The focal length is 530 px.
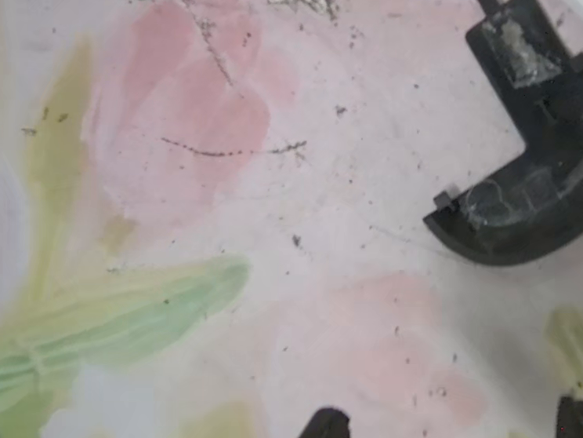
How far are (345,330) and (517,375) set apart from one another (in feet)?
0.15

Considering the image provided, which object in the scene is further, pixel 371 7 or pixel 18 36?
pixel 18 36

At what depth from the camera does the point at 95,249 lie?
191mm

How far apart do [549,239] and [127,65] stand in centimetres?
13.3

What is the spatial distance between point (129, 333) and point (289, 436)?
58 mm

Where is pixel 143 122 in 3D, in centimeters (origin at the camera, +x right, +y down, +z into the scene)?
(-4.2, -2.8, 17.6)

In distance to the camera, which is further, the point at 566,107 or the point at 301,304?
the point at 301,304

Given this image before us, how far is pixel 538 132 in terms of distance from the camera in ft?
0.38

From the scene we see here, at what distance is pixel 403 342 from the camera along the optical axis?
0.465ft

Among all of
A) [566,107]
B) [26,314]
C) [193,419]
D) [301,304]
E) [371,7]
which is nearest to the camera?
[566,107]

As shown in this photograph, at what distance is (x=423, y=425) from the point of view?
0.14 m

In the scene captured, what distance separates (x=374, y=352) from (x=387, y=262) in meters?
0.02

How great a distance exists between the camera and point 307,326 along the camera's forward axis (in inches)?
6.14

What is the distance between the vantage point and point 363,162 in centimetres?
14.1

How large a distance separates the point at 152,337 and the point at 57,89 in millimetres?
79

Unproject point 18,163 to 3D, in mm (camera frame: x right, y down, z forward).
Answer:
(-84, -19, 203)

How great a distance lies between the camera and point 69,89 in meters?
0.19

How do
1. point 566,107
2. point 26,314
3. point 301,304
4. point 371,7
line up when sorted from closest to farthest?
point 566,107, point 371,7, point 301,304, point 26,314

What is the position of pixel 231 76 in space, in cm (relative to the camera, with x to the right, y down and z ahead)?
(-1.6, -3.9, 15.9)

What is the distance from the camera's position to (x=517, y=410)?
12.9 centimetres

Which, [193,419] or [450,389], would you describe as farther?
[193,419]

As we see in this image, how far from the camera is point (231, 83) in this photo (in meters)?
0.16

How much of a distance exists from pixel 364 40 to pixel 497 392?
0.09 metres
